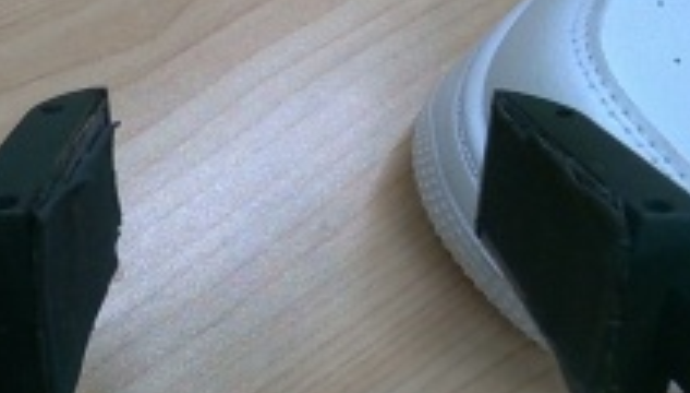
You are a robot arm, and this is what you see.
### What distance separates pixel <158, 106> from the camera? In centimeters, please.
16.5 cm.

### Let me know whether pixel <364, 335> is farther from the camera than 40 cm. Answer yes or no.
No.

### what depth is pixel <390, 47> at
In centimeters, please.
19.5 cm.

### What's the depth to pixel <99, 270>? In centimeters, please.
9.5 cm.

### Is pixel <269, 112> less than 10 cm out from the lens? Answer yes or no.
No.

